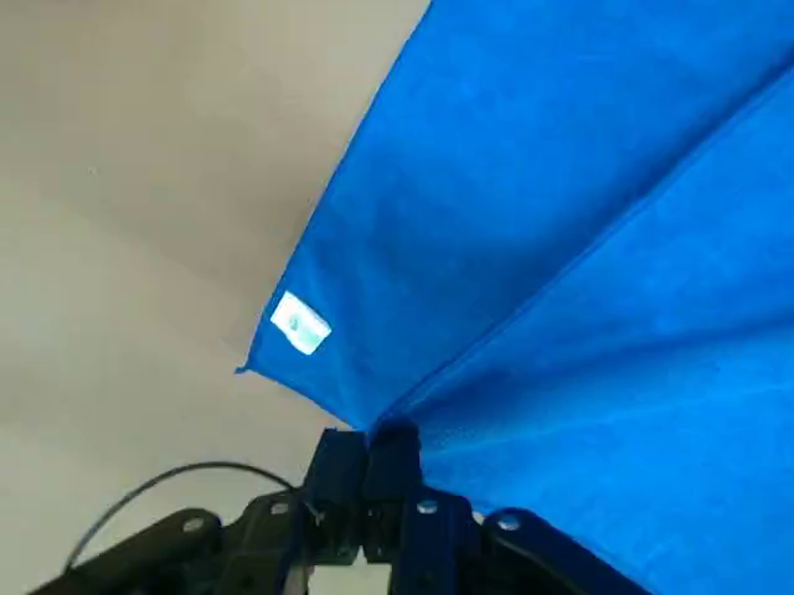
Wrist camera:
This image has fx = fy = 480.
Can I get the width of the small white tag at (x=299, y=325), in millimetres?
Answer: In reality, the small white tag at (x=299, y=325) is 33 mm wide.
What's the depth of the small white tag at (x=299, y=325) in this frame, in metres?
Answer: The small white tag at (x=299, y=325) is at a depth of 0.280 m.
